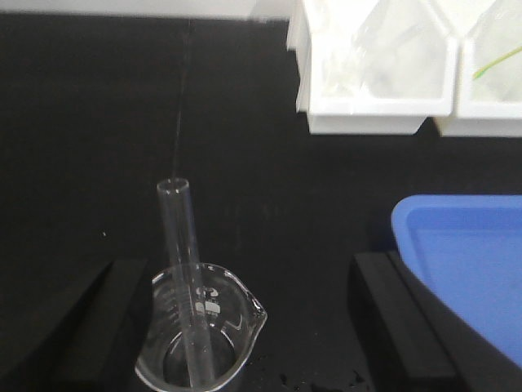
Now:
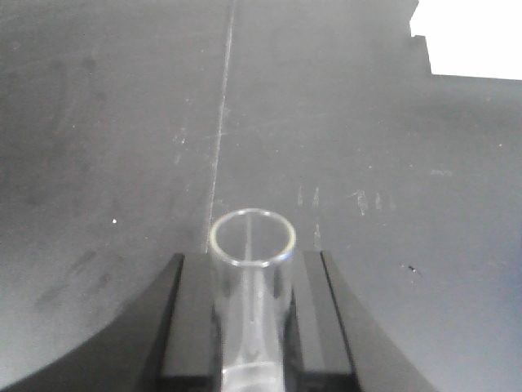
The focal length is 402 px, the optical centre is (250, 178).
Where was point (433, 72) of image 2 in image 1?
[311, 132]
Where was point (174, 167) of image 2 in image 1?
[142, 198]
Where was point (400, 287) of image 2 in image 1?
[290, 259]
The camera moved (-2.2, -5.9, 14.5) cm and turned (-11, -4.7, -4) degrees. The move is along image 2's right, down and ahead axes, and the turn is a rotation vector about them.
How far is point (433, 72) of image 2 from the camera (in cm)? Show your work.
In image 1: (311, 132)
Lens distortion: small
With the camera's turn undone = (311, 132) rotated by (11, 4.7, 4) degrees = (355, 55)
Disparity in x = 355 - 433 = -78 px
Pixels from centre = 355 - 250 = 105 px
Depth = (focal length * move right - pixels from centre * move ahead) / disparity = (402 * (-2.2) - 105 * 14.5) / (-78) = (-884.4 - 1522.5) / (-78) = -2406.9 / (-78) = 30.9 cm
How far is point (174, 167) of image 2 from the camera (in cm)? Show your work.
In image 1: (142, 198)
Lens distortion: small
With the camera's turn undone = (142, 198) rotated by (11, 4.7, 4) degrees = (177, 114)
Disparity in y = 114 - 167 = -53 px
Pixels from centre = 114 - 178 = -64 px
Depth = (focal length * move down - pixels from centre * move ahead) / disparity = (402 * (-5.9) - (-64) * 14.5) / (-53) = (-2371.8 - (-928)) / (-53) = -1443.8 / (-53) = 27.2 cm
